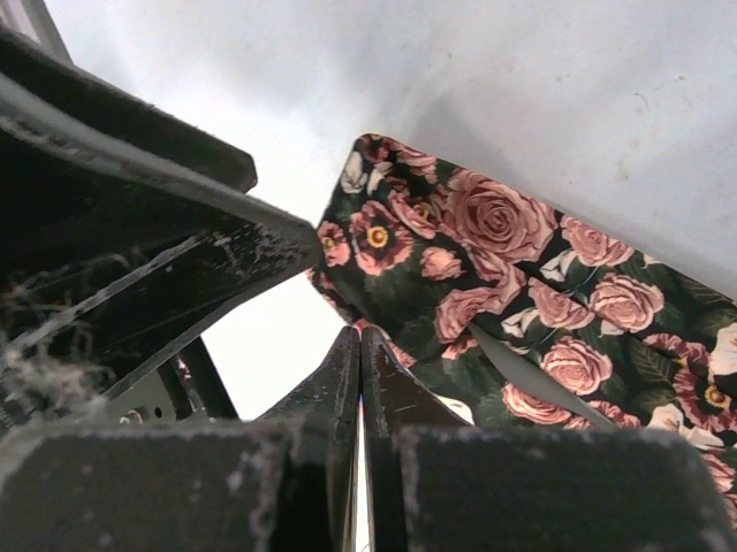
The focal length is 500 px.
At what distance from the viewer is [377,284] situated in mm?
158

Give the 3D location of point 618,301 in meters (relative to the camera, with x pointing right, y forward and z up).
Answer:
(0.079, 0.156, -0.008)

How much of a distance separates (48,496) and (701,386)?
16.7 cm

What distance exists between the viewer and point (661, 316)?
15.0 cm

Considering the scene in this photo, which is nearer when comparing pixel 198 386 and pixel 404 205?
pixel 404 205

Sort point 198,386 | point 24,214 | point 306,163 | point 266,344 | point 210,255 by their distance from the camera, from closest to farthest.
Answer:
point 24,214
point 210,255
point 306,163
point 266,344
point 198,386

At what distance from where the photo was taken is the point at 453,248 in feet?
0.48

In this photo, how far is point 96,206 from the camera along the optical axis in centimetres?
9.9

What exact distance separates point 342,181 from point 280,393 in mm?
118

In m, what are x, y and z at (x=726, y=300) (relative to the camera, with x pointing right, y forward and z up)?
(0.102, 0.141, -0.007)

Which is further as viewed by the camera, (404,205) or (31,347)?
(404,205)

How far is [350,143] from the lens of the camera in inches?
7.92

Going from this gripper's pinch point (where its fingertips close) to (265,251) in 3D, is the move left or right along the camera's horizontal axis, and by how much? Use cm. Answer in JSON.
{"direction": "left", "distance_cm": 2.4}

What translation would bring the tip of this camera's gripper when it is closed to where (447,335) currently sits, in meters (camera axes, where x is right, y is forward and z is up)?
(0.027, 0.005, 0.000)

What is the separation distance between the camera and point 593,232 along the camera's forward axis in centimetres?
15.9

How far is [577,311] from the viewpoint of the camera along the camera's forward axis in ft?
0.53

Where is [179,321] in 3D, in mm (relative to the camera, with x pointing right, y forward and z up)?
(-47, 122, -11)

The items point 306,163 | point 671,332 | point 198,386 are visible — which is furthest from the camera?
point 198,386

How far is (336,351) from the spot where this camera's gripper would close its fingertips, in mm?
32

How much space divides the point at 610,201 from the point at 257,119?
0.497 ft

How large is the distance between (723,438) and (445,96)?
141 millimetres

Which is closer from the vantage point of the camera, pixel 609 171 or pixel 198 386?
pixel 609 171

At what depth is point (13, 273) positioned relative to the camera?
0.09 m

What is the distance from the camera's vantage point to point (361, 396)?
0.310 feet

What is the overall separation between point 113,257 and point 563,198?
0.14 meters

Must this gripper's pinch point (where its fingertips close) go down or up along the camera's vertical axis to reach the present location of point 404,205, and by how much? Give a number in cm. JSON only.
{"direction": "up", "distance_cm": 4.0}

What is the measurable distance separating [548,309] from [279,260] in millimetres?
91
